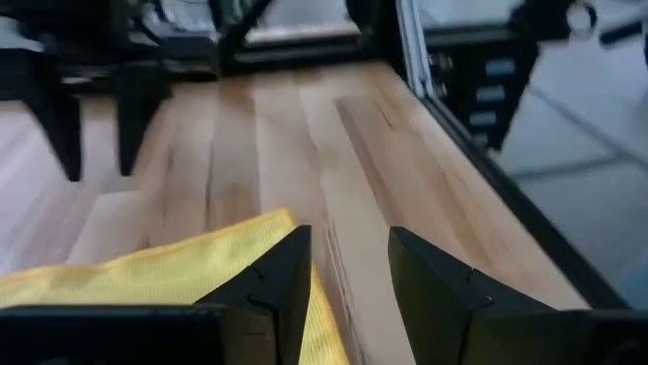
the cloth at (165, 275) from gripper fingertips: 0.156 m.
